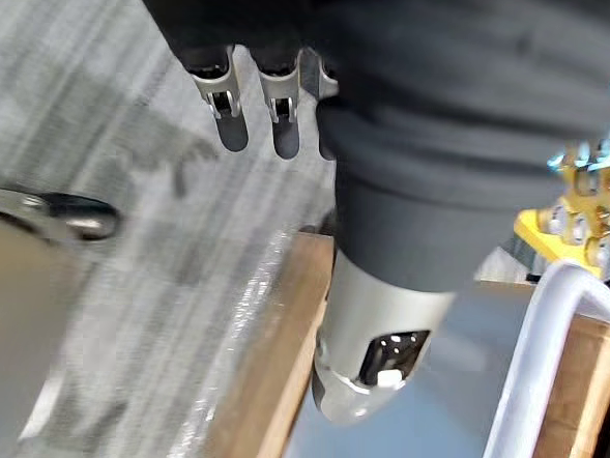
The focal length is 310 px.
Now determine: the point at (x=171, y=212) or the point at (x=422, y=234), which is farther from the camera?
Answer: point at (x=171, y=212)
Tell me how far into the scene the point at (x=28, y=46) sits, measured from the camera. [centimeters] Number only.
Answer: 48.0
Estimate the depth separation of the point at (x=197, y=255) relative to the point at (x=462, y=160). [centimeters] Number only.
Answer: 51.5
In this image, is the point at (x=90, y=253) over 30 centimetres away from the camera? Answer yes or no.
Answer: Yes
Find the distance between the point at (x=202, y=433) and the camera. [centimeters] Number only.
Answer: 57.4
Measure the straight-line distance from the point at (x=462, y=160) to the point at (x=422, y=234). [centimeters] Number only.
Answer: 1.9
